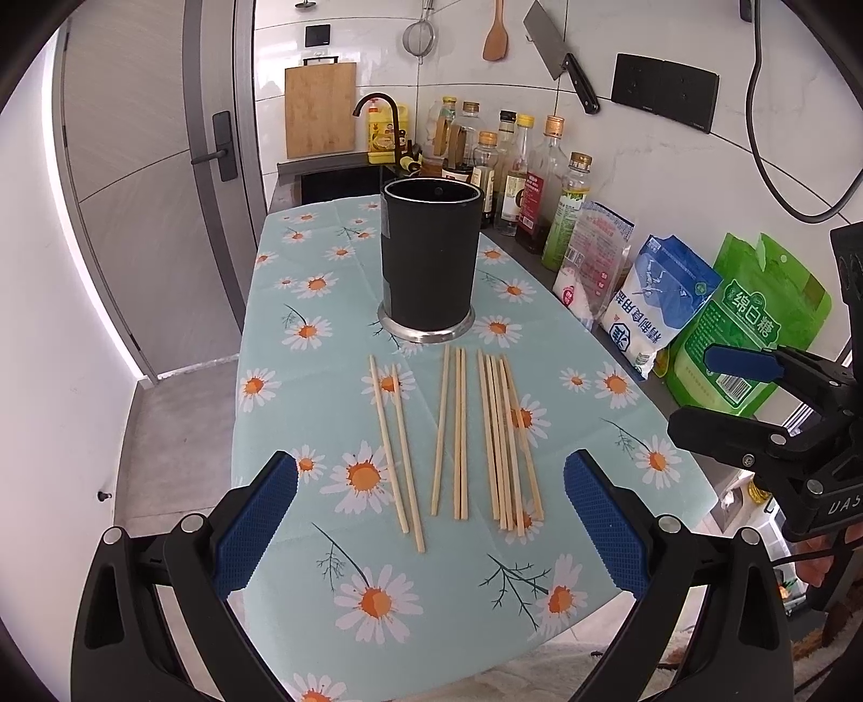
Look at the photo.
### How wide does the hand have to open to take the black cylindrical holder in mm?
I'd say 99 mm.

### What depth would a depth sensor at the camera report for the daisy-print cloth in mm?
The camera is 180 mm from the daisy-print cloth.

### What distance is the wooden chopstick seen at <382, 418> from the camera at in mm?
Somewhere near 304 mm.

### Tell me how far into the scene the black cylindrical holder sits, measured from the camera. Give it in mm.
286 mm from the camera.

